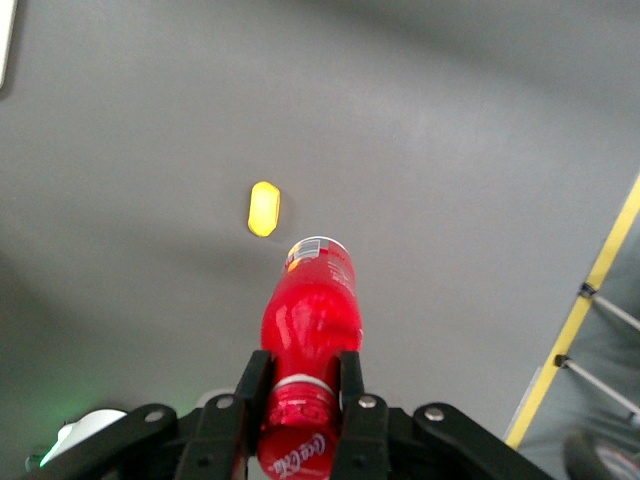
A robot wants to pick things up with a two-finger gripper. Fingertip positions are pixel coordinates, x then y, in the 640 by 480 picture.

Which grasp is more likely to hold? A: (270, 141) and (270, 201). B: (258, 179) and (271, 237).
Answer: B

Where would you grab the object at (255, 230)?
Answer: [[246, 206], [285, 210]]

